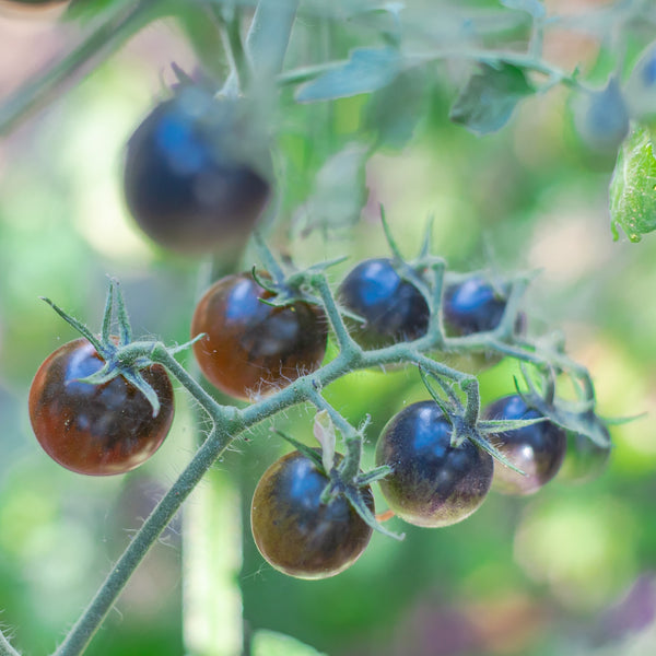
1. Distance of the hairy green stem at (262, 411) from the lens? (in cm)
20 cm
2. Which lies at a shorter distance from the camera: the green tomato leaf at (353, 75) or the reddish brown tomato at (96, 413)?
the reddish brown tomato
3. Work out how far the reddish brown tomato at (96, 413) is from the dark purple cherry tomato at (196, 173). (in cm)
7 cm
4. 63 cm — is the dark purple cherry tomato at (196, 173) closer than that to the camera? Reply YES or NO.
YES
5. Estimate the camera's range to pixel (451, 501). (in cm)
20 cm
